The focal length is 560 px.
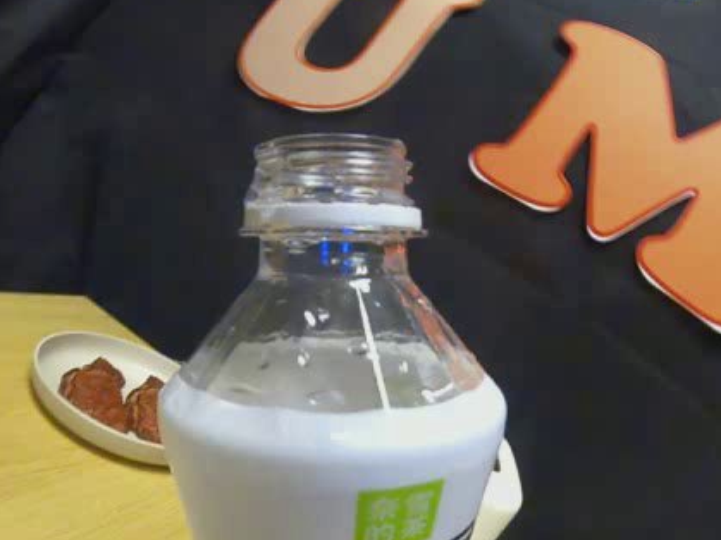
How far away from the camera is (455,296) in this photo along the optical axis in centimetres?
58.2

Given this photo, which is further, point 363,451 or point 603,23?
point 603,23

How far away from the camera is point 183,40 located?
79.3cm

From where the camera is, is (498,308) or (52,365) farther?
(498,308)

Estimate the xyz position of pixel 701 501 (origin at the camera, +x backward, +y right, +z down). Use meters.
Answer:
(-0.459, 0.360, 0.247)

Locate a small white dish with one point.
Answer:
(55, 370)

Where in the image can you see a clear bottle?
[329, 515]

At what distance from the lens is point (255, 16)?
2.506 ft

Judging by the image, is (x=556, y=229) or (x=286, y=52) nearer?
(x=556, y=229)

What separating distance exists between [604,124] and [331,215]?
0.60 metres

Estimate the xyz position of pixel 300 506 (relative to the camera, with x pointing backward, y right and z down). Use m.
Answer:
(-0.068, -0.008, 0.036)

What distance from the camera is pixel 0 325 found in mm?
485

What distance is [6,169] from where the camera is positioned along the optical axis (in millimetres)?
848

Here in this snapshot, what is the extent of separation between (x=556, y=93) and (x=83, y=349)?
23.31 inches

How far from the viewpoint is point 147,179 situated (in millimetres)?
752

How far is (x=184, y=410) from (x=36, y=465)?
1.002 ft

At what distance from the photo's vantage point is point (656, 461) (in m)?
0.48

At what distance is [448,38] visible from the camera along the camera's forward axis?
66.2 cm

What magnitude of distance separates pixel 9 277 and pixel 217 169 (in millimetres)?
417
